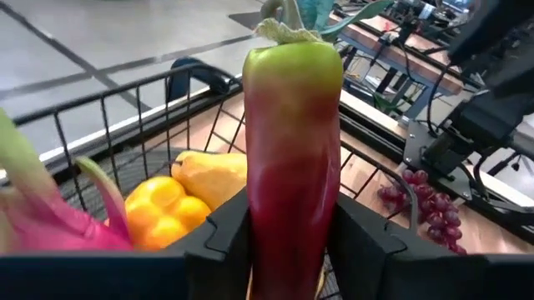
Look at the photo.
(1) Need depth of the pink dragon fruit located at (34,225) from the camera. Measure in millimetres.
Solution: 109
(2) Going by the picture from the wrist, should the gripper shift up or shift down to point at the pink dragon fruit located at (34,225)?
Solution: down
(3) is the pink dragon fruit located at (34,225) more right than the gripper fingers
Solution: No.
